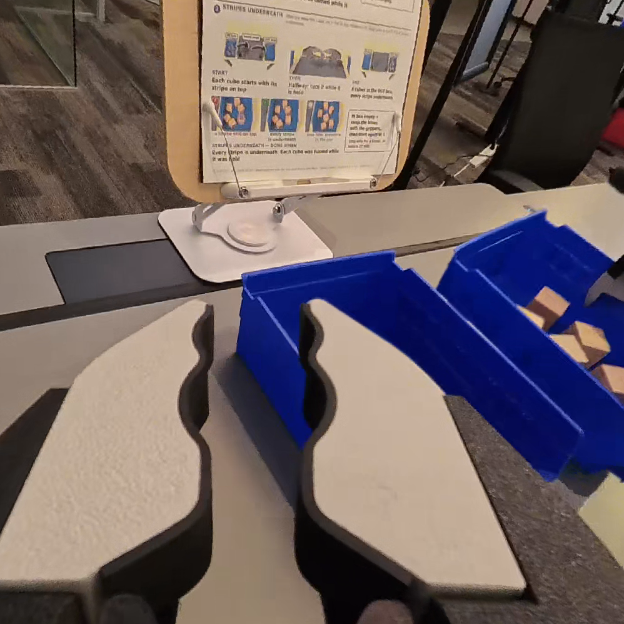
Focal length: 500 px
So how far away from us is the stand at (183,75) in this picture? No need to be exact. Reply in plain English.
0.48 m or so.
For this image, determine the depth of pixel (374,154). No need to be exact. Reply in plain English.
Approximately 0.66 m.
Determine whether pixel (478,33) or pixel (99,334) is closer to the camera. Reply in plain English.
Looks like pixel (99,334).
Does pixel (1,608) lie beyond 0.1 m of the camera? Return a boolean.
false
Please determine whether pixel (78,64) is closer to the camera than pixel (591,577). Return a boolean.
false
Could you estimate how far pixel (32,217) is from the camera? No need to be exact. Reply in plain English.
Maybe 1.73 m.
